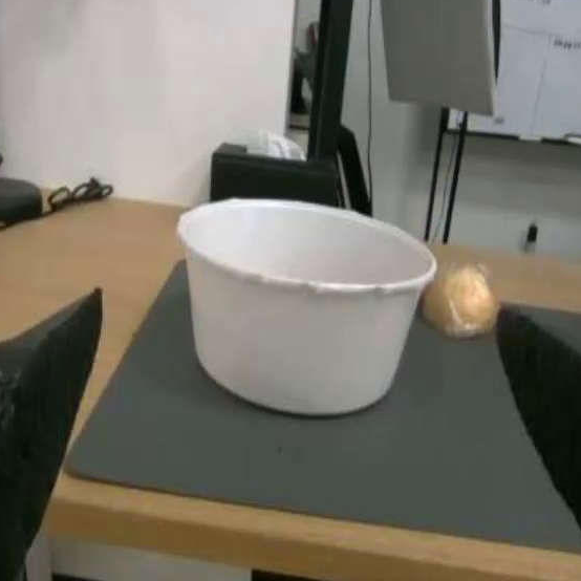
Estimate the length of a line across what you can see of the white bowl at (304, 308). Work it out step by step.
Actual size ≈ 17.9 cm
Endpoints: (190, 290), (409, 326)
Size in the image = √((409 − 190)² + (326 − 290)²) = 222 px
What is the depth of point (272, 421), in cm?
39.8
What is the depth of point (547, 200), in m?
3.083
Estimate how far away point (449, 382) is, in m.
0.477
